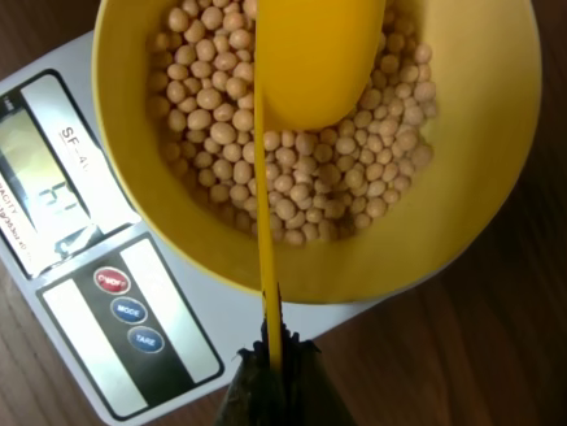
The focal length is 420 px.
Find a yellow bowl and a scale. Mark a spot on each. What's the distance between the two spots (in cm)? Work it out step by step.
Yellow bowl: pixel (479, 33), depth ≈ 13.0 cm
Scale: pixel (149, 325), depth ≈ 17.6 cm
Offset across the image ≈ 15.3 cm
Depth offset = 17.6 - 13.0 = 4.6 cm
Distance = sqrt(offset across the image^2 + depth offset^2) = sqrt(15.3^2 + 4.6^2) = 16.0 cm
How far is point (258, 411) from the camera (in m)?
0.069
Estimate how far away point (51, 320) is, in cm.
17.7
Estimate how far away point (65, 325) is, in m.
0.176
